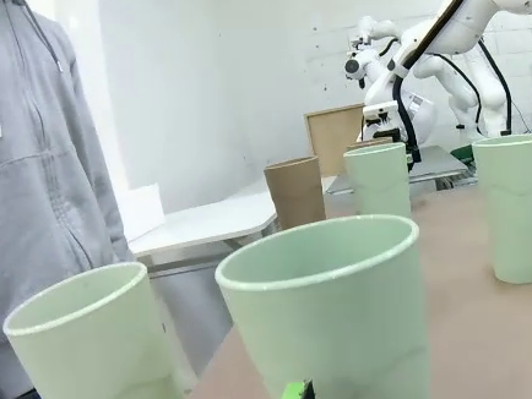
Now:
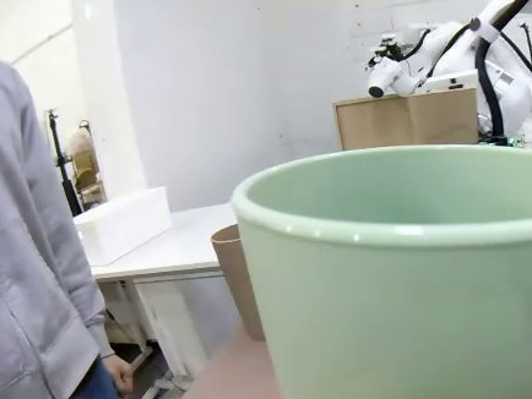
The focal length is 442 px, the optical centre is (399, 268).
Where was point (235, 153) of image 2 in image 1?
[207, 169]
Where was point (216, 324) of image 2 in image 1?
[199, 334]
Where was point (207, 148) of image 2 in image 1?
[183, 162]
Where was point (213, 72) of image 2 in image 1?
[185, 90]
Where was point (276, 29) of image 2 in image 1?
[238, 53]
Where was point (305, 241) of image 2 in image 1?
moved
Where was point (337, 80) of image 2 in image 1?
[298, 100]
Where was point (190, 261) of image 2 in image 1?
[201, 238]
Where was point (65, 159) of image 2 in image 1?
hidden
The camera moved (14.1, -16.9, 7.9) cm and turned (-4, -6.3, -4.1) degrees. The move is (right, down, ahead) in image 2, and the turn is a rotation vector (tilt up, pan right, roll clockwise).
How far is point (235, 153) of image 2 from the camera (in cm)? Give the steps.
Match in image 1: (207, 169)
Lens distortion: too large to triangulate
Estimated depth: about 252.8 cm
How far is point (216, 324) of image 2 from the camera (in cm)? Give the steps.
Match in image 1: (199, 334)
Lens distortion: too large to triangulate
Estimated depth: about 215.8 cm
